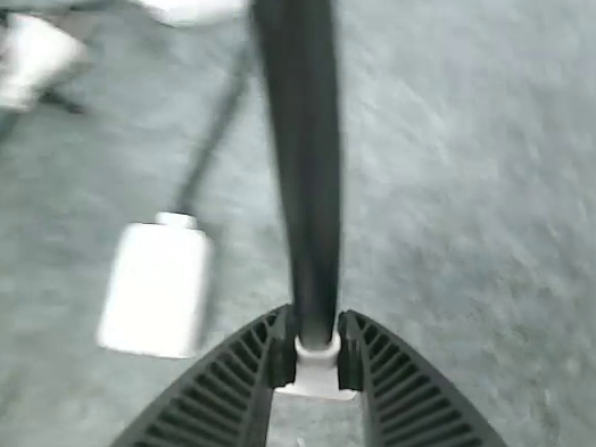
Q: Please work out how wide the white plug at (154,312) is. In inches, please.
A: 1.6in
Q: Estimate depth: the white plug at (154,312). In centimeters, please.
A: 21.8cm
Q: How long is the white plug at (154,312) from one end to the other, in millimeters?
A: 61mm
